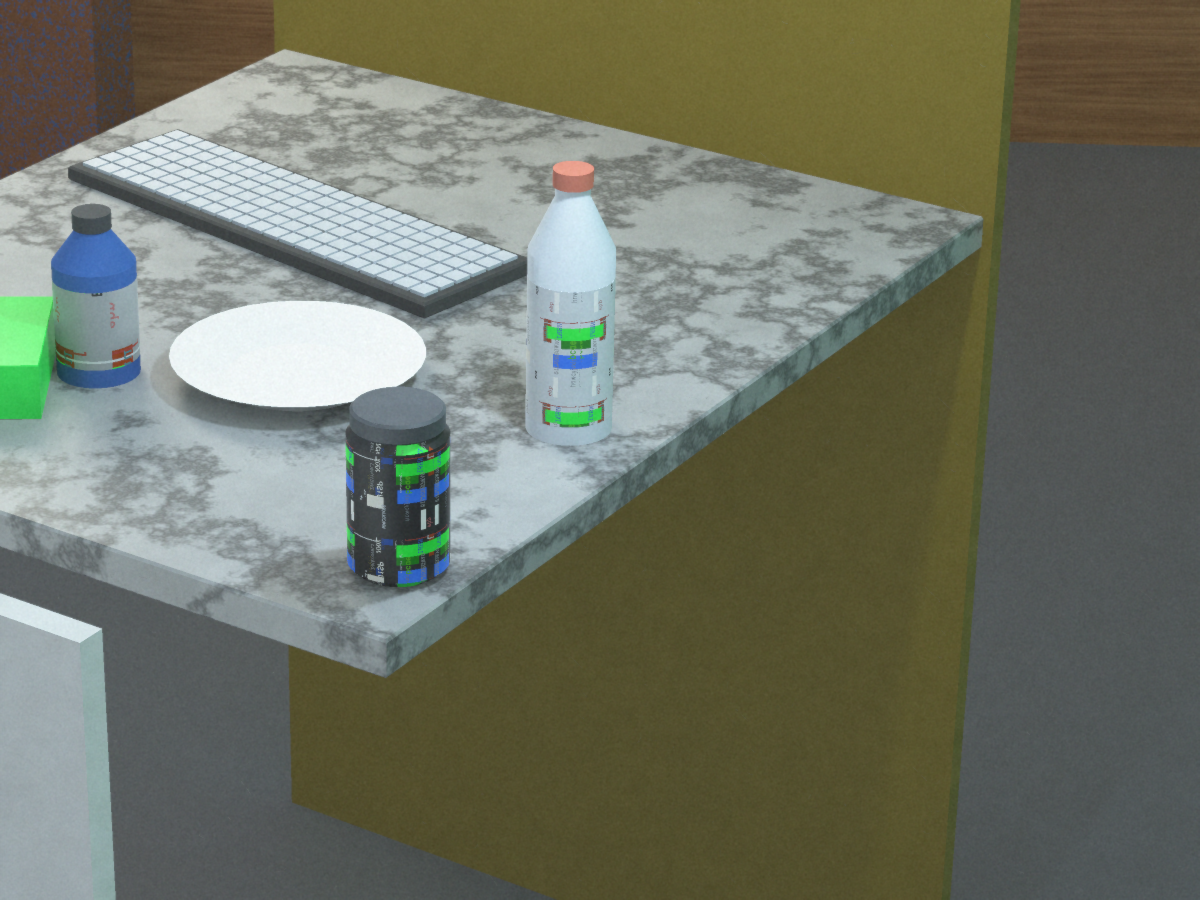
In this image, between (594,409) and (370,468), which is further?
(594,409)

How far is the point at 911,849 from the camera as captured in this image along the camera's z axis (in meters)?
3.266

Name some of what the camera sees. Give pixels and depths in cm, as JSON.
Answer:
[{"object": "plate", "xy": [297, 354], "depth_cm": 266.8}, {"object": "bottle", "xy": [95, 303], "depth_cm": 258.2}]

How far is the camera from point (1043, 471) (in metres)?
4.464

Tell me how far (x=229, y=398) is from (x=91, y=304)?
0.134 meters

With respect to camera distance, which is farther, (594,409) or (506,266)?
(506,266)

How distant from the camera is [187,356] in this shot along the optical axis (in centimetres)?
262.9

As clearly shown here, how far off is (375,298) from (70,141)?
217.3 centimetres

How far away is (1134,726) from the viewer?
388.2 cm

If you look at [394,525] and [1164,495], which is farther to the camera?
[1164,495]

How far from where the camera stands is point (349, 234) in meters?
2.857

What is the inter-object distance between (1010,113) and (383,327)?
0.610 meters

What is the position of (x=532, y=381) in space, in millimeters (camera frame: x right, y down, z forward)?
(-50, -51, 2534)

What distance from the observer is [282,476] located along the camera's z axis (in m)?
2.486

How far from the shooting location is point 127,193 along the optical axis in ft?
9.665

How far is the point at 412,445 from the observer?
90.19 inches

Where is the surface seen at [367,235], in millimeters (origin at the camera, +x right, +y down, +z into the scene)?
(-195, -180, 2856)

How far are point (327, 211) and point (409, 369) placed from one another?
1.091ft
